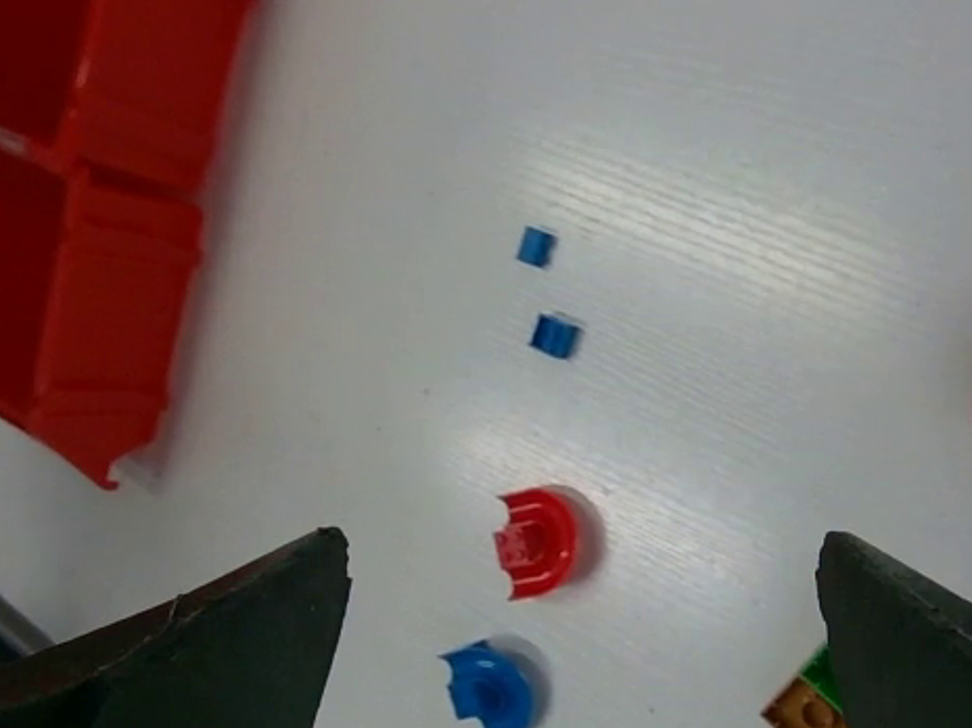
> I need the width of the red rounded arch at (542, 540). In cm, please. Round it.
4
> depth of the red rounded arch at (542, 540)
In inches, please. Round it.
14
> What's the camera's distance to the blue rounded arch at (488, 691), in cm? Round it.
38
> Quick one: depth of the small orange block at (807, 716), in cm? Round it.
32
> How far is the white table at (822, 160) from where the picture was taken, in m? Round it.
0.32
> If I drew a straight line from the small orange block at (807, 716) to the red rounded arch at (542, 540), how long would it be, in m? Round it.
0.13
